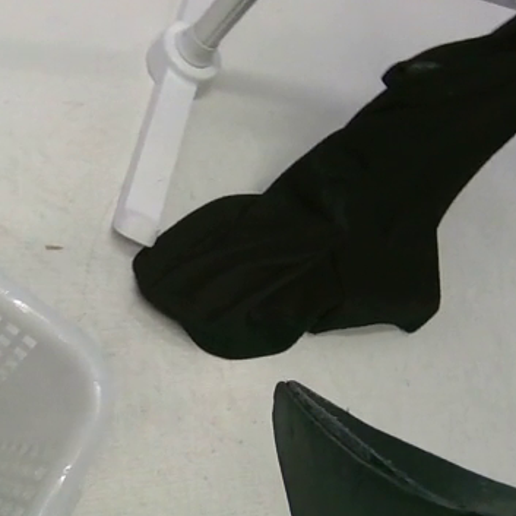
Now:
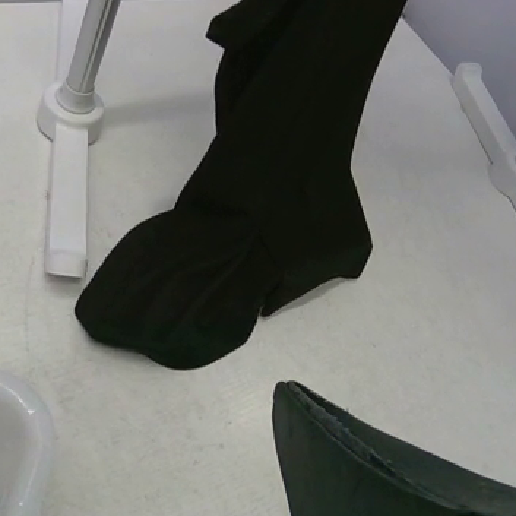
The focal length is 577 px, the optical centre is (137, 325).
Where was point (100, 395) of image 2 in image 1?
[141, 359]
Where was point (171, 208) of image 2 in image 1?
[261, 192]
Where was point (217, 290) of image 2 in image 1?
[281, 287]
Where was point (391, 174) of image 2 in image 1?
[476, 215]
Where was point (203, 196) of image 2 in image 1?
[298, 188]
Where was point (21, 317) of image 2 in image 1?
[85, 258]
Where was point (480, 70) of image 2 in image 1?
out of view
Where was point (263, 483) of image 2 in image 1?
[269, 488]
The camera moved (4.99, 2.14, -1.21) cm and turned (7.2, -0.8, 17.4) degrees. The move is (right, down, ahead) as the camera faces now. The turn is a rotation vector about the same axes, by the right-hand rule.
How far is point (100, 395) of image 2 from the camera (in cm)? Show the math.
In image 1: (141, 359)
Lens distortion: small
Corrected for the turn = (141, 359) rotated by (-7.2, 0.8, -17.4) degrees = (170, 428)
Disparity in x = 170 − 100 = 70 px
Pixels from centre = 170 − 137 = 33 px
Depth = (focal length × move right − pixels from centre × move ahead) ÷ disparity = (577 × 4.99 − 33 × (-1.21)) ÷ 70 = (2879.23 − (-39.93)) ÷ 70 = 2919.16 ÷ 70 = 41.7 cm
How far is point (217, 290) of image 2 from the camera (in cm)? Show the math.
In image 1: (281, 287)
Lens distortion: small
Corrected for the turn = (281, 287) rotated by (-7.2, 0.8, -17.4) degrees = (282, 316)
Disparity in x = 282 − 217 = 65 px
Pixels from centre = 282 − 137 = 145 px
Depth = (focal length × move right − pixels from centre × move ahead) ÷ disparity = (577 × 4.99 − 145 × (-1.21)) ÷ 65 = (2879.23 − (-175.45)) ÷ 65 = 3054.68 ÷ 65 = 47.0 cm
